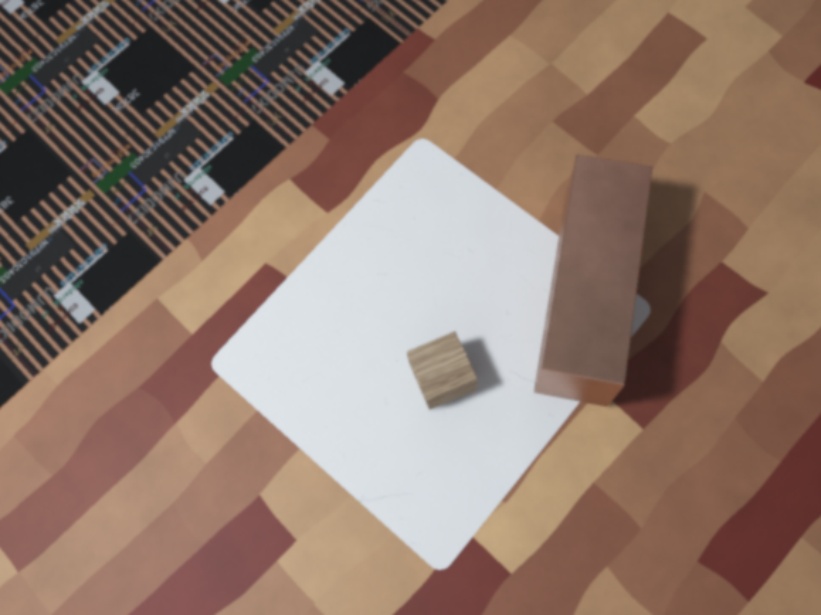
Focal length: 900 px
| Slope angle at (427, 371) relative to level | 0 deg |
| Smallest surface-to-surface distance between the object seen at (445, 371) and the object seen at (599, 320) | 5.0 cm |
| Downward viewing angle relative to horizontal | 73 deg |
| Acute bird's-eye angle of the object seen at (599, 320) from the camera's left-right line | 78 deg |
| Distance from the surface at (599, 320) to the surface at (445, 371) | 13.4 cm |
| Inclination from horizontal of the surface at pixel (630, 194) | 0 deg |
